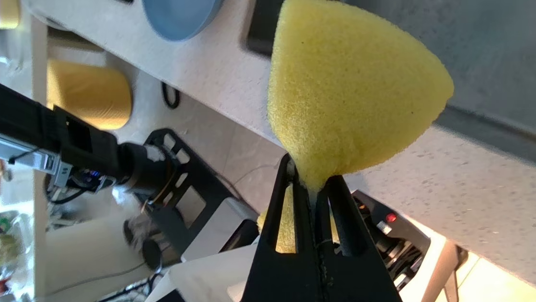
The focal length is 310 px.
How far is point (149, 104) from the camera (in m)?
2.133
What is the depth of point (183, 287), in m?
0.270
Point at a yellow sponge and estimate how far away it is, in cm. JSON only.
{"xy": [360, 85], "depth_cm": 8.9}
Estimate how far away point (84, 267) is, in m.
1.524
